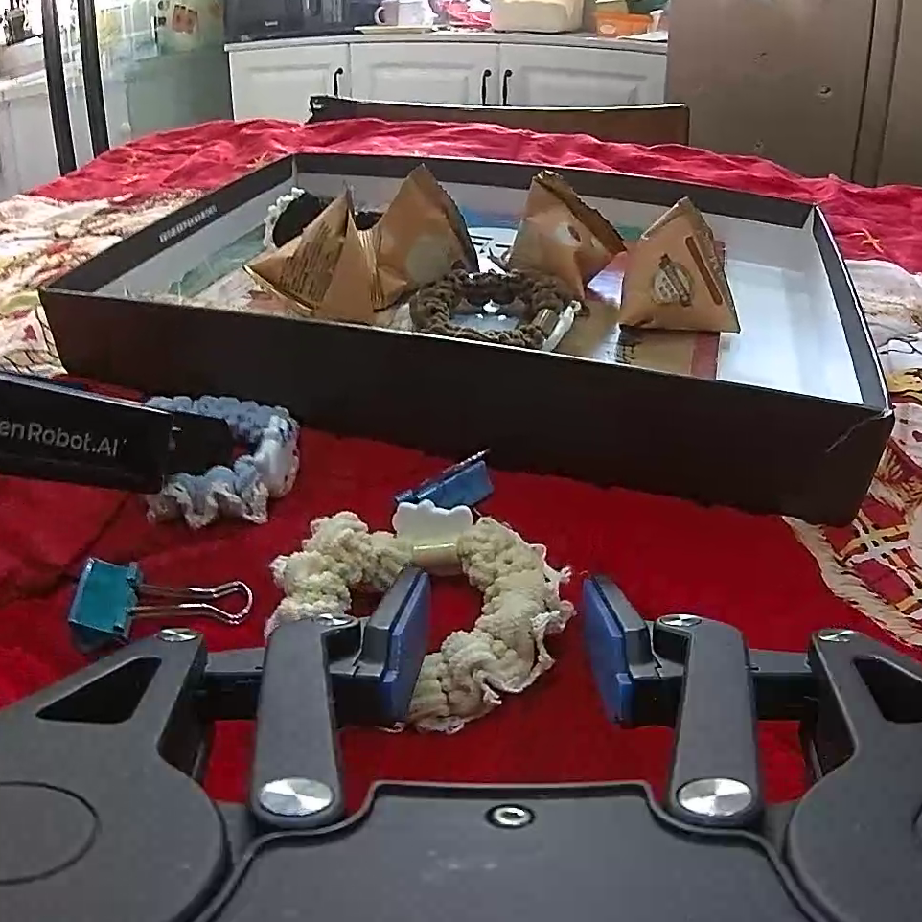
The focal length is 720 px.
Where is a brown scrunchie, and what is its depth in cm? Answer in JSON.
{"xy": [525, 294], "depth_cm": 28.5}
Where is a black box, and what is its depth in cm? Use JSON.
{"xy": [792, 428], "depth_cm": 18.7}
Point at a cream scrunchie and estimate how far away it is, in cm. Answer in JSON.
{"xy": [483, 661], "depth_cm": 14.6}
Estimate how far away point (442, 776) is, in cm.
13.5
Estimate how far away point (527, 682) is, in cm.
15.1
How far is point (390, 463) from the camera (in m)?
0.225
